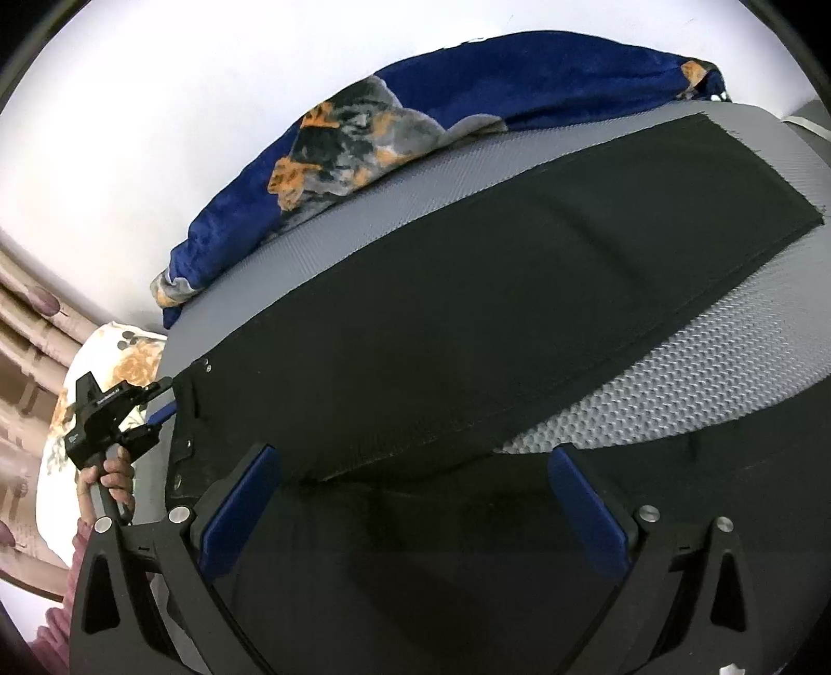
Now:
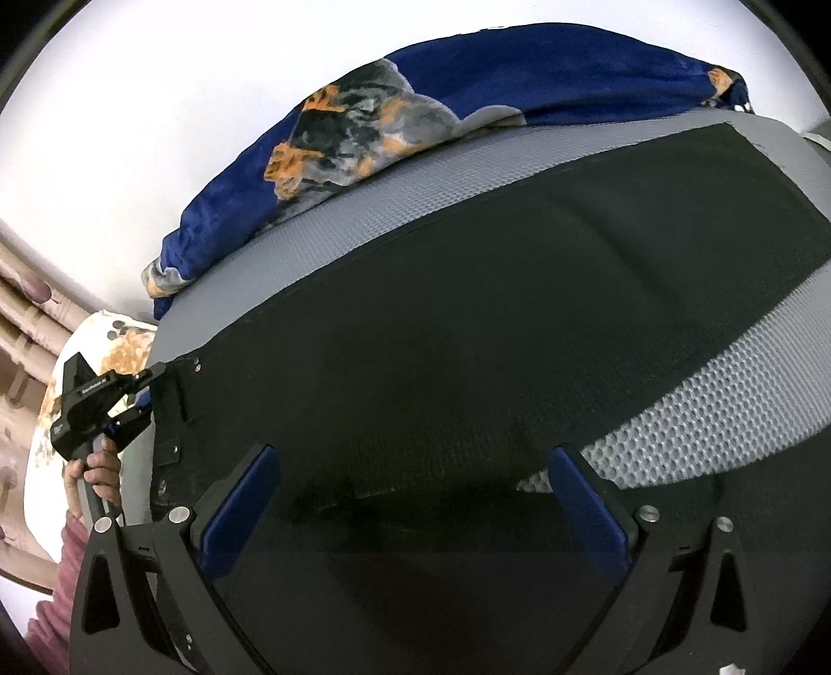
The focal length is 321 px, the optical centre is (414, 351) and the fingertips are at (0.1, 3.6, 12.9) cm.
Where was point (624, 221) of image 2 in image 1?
[599, 212]
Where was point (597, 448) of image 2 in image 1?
[572, 413]
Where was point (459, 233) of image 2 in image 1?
[448, 233]
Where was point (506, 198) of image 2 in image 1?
[490, 199]
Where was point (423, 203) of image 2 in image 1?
[414, 208]
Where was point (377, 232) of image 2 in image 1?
[374, 236]
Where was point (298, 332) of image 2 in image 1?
[305, 329]
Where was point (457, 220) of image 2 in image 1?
[447, 223]
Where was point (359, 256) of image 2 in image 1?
[358, 259]
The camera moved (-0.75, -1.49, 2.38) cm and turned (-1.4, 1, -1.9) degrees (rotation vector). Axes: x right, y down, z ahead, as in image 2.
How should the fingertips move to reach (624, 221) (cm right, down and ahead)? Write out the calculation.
Match in image 1: (599, 212)
Lens distortion: too large to triangulate
Estimated depth ≈ 16.9 cm
Right of the camera ≈ 14.2 cm
Down from the camera ≈ -8.8 cm
From the fingertips = (right, down, depth) − fingertips = (14.2, -8.8, 16.9) − (0.1, 3.6, 12.9) = (14.1, -12.4, 4.0) cm
Is that point where the fingertips would close? no
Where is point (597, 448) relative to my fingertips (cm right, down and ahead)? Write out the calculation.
Match in image 1: (572, 413)
Lens distortion: too large to triangulate
Estimated depth ≈ 13.2 cm
Right of the camera ≈ 8.9 cm
Down from the camera ≈ 4.7 cm
From the fingertips = (right, down, depth) − fingertips = (8.9, 4.7, 13.2) − (0.1, 3.6, 12.9) = (8.8, 1.1, 0.3) cm
Is that point where the fingertips would close? no
